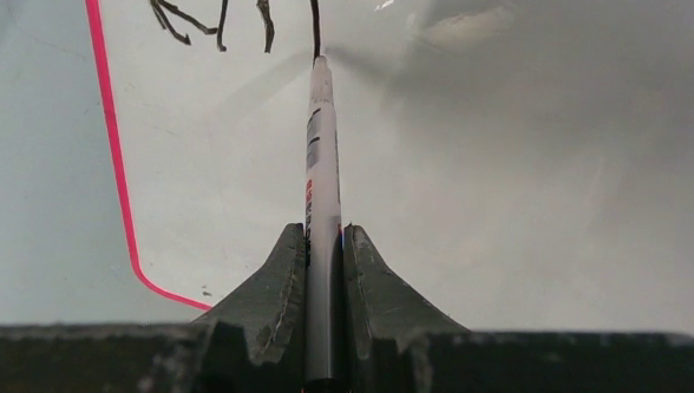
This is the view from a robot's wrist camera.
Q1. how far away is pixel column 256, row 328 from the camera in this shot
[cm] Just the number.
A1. 7.7

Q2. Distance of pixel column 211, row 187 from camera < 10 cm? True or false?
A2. False

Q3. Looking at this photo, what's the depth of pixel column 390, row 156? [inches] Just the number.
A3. 8.8

